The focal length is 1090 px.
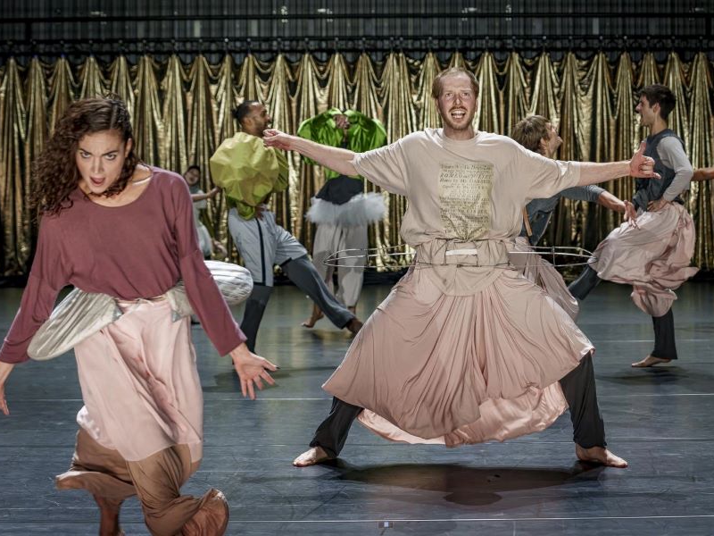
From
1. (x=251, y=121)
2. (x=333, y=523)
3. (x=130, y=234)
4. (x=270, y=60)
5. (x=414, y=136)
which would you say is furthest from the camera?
(x=270, y=60)

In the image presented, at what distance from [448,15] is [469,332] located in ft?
25.7

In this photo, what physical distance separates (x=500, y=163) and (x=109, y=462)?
5.11ft

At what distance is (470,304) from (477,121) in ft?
26.3

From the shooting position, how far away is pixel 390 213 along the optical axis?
37.3 feet

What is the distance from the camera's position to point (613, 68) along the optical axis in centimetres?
1115

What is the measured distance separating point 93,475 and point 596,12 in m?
9.41

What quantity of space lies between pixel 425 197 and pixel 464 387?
60cm

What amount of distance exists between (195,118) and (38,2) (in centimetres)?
208

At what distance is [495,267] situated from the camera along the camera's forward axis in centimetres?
345

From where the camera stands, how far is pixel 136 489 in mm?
2526

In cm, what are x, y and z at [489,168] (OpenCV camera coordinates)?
(41, -31, 341)

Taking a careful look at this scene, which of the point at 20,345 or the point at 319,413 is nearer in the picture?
the point at 20,345

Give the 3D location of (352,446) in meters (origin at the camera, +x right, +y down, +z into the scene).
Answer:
(-0.02, 0.63, 3.89)

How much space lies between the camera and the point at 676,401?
4.68m

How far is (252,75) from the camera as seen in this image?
1115 cm

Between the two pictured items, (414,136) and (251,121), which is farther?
(251,121)

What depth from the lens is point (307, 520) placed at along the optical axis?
2975 millimetres

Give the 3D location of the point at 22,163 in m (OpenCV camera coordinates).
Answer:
(-3.53, -1.11, 11.57)

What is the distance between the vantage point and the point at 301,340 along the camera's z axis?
6.89m

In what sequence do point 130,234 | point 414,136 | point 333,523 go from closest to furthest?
point 130,234 < point 333,523 < point 414,136

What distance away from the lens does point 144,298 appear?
251 cm

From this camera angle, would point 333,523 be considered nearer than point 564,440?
Yes
